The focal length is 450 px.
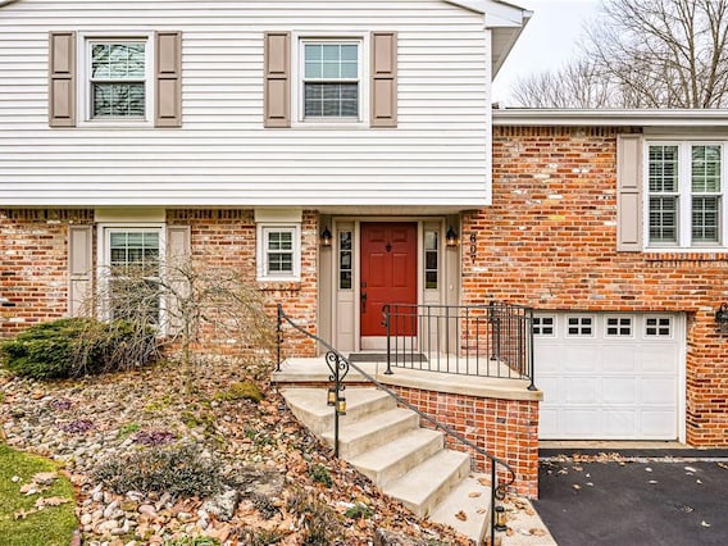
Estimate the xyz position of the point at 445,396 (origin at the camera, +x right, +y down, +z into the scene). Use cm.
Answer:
(99, 151, 548)

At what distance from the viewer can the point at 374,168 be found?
644 centimetres

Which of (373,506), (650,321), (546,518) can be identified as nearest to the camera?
(373,506)

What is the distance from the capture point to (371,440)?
15.8ft

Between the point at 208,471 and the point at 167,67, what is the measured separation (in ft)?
18.1

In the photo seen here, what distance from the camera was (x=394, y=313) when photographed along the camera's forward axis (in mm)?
7353

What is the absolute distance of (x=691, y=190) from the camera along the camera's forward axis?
6.83m

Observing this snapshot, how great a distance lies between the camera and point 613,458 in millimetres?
6422

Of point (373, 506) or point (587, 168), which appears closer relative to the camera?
point (373, 506)

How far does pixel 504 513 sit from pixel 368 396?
193 centimetres

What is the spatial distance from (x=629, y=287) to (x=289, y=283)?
512 cm

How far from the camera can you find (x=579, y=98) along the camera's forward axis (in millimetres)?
16767

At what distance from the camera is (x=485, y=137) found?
6.44 m

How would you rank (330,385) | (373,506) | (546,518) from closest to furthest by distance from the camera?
(373,506), (546,518), (330,385)

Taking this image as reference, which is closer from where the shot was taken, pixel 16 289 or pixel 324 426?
pixel 324 426

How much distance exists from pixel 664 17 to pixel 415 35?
11082mm

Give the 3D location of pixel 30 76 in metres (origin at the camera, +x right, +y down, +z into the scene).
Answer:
(-4.75, -2.80, 6.30)

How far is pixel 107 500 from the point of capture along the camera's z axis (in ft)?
10.6

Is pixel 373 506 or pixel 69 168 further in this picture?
pixel 69 168

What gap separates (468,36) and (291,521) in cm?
642

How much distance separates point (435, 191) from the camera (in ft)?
21.1

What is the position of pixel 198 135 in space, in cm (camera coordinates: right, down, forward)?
(-236, -196, 635)

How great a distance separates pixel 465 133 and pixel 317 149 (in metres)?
2.13
